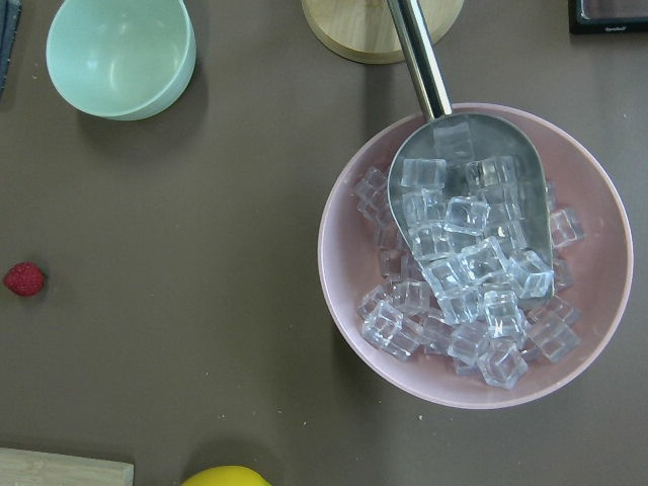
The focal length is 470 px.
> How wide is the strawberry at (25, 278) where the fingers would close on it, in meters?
0.032m
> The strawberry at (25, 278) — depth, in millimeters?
428mm
